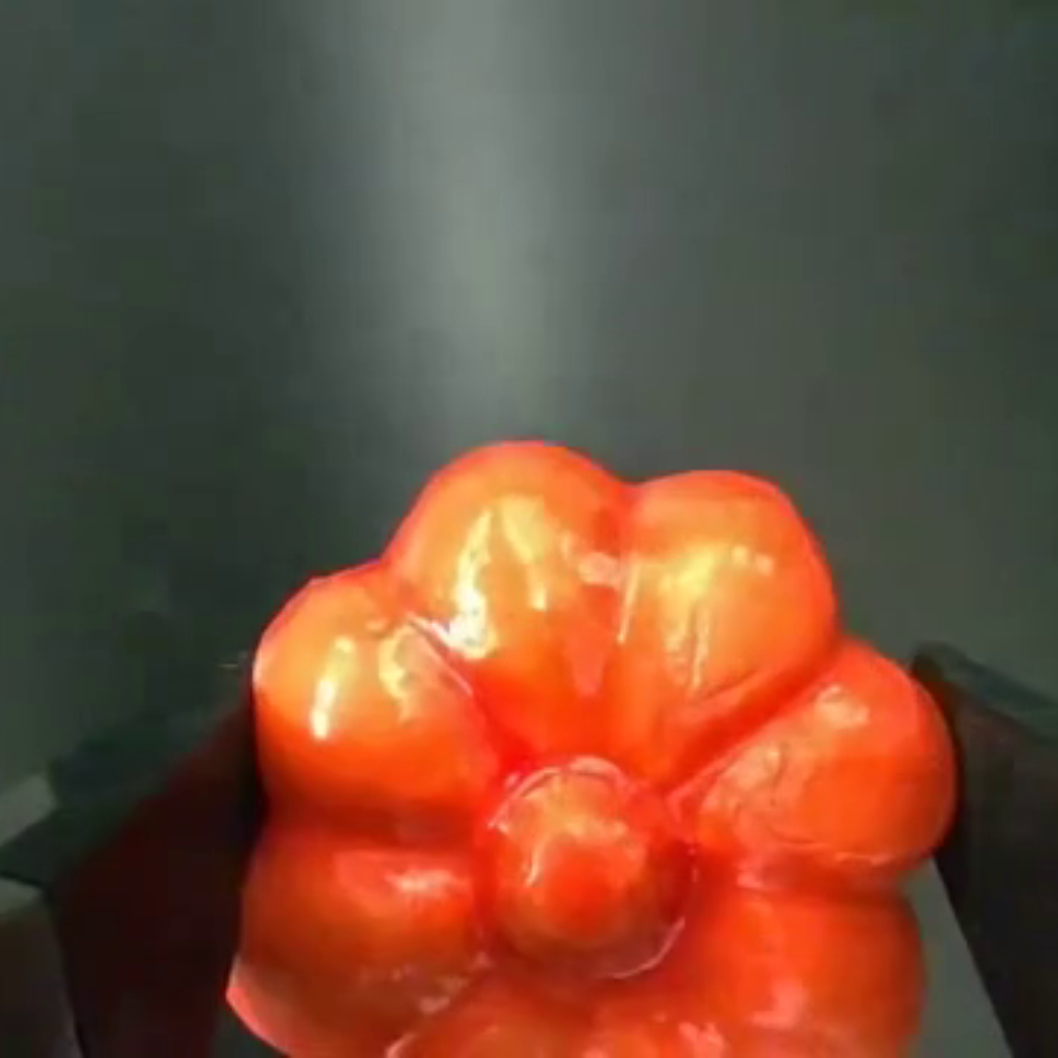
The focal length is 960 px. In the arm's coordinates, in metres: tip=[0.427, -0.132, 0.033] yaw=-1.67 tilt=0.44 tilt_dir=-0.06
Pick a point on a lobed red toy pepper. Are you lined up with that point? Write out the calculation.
Lobed red toy pepper: pixel (583, 768)
Spot straight below the gripper: (590, 703)
Error right in the picture: about -0.003 m
Error up in the picture: about -0.004 m
Picture right, in the arm's axes = (cos(yaw), sin(yaw)) = (cos(-1.67), sin(-1.67)) = (-0.099, -0.995)
Picture up, in the arm's axes = (-sin(yaw), cos(yaw)) = (0.995, -0.099)
Move = error right * picture right + error up * picture up = -0.003 * (-0.099, -0.995) + (-0.004) * (0.995, -0.099) = (-0.004, 0.003) m
New position = tip + move = (0.427, -0.132) + (-0.004, 0.003) = (0.423, -0.129) m
Distance to move = sqrt((-0.004)^2 + 0.003^2) = 0.005 m
Lined up (within 0.02 m)? 0.005 < 0.02, so yes
